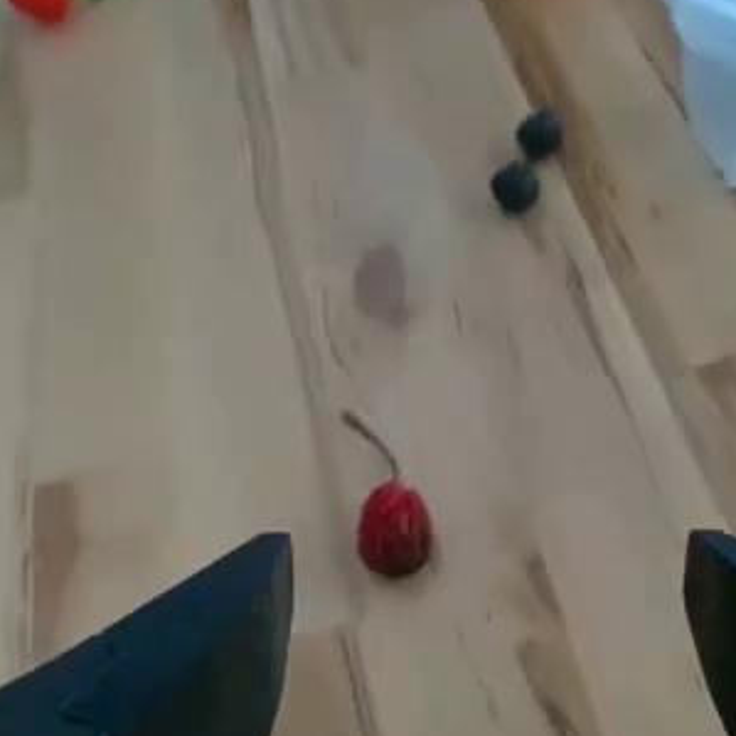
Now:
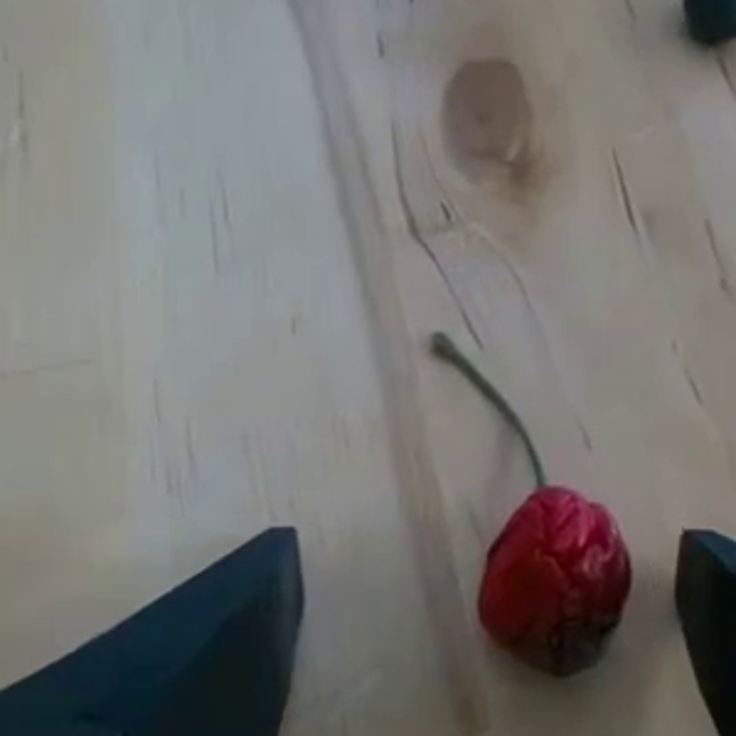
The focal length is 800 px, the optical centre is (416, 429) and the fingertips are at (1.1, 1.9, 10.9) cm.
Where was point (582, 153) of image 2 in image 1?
[434, 297]
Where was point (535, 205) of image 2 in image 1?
[405, 332]
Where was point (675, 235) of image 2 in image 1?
[488, 338]
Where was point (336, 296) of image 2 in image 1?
[293, 399]
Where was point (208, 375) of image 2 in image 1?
[228, 453]
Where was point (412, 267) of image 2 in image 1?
[334, 376]
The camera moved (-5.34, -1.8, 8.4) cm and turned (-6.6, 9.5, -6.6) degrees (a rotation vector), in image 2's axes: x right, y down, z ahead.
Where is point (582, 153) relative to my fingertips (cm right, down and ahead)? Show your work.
Match in image 1: (434, 297)
Lens distortion: small
Without the rotation = (434, 297) rotated by (6.6, -9.5, 6.6) degrees = (321, 194)
Disparity in x = 321 - 582 = -261 px
Pixels from centre = 321 - 416 = -95 px
Depth = (focal length * move right - pixels from centre * move ahead) / disparity = (800 * (-5.34) - (-95) * 8.4) / (-261) = (-4272 - (-798)) / (-261) = -3474 / (-261) = 13.3 cm
Right of the camera = (x - centre x) * depth / focal length = (582 - 416) * 13.3 / 800 = 2.8 cm
Down from the camera = (y - centre y) * depth / focal length = (153 - 429) * 13.3 / 800 = -4.6 cm
From the fingertips = (right, down, depth) - fingertips = (2.8, -4.6, 13.3) - (1.1, 1.9, 10.9) = (1.7, -6.5, 2.4) cm
Between the fingers? no
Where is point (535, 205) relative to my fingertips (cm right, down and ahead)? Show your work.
Match in image 1: (405, 332)
Lens distortion: small
Without the rotation = (405, 332) rotated by (6.6, -9.5, 6.6) degrees = (286, 226)
Disparity in x = 286 - 535 = -249 px
Pixels from centre = 286 - 416 = -130 px
Depth = (focal length * move right - pixels from centre * move ahead) / disparity = (800 * (-5.34) - (-130) * 8.4) / (-249) = (-4272 - (-1092)) / (-249) = -3180 / (-249) = 12.8 cm
Right of the camera = (x - centre x) * depth / focal length = (535 - 416) * 12.8 / 800 = 1.9 cm
Down from the camera = (y - centre y) * depth / focal length = (205 - 429) * 12.8 / 800 = -3.6 cm
From the fingertips = (right, down, depth) - fingertips = (1.9, -3.6, 12.8) - (1.1, 1.9, 10.9) = (0.8, -5.5, 1.9) cm
Between the fingers? no
